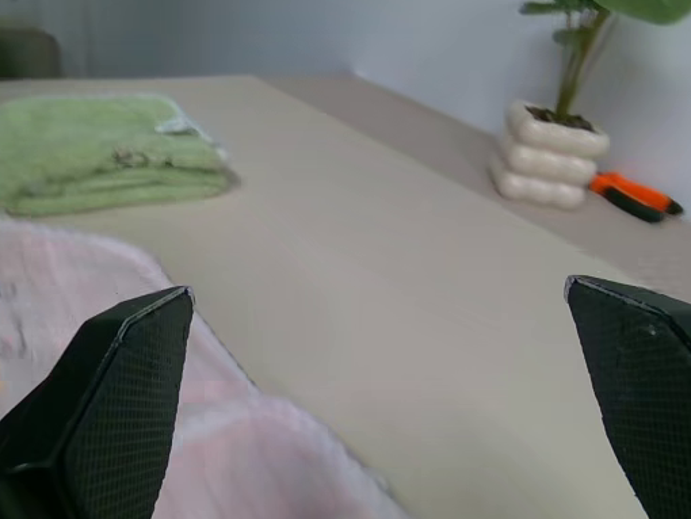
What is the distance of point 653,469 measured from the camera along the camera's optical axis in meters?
0.075

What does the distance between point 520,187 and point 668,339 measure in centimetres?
49.3

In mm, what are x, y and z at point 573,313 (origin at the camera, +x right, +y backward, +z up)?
(42, -100, -10)

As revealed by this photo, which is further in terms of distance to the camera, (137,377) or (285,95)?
(285,95)

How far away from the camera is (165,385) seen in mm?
84

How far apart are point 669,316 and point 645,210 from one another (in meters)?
0.559

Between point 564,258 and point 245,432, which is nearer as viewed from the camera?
point 245,432

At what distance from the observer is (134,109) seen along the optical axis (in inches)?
17.51

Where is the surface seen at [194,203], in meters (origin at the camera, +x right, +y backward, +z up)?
(-0.116, -0.411, 0.043)

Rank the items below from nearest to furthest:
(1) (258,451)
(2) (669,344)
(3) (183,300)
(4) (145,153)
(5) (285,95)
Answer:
(2) (669,344), (3) (183,300), (1) (258,451), (4) (145,153), (5) (285,95)

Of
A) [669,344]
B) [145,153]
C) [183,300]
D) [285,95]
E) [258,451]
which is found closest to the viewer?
[669,344]

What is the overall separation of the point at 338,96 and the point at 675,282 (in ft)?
1.609

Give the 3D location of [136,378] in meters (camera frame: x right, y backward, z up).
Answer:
(-0.029, -0.072, -0.016)

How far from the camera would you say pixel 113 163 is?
37.0 cm

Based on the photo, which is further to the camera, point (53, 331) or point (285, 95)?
point (285, 95)

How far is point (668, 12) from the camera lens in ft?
1.355

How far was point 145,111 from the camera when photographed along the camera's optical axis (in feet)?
1.467

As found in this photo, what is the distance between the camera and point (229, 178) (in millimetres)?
460

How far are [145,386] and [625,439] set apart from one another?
0.073 metres

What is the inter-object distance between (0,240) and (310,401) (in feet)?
0.724

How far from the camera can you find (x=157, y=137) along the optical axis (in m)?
0.409

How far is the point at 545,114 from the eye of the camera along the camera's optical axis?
1.803 ft

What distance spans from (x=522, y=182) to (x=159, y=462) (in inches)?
20.25
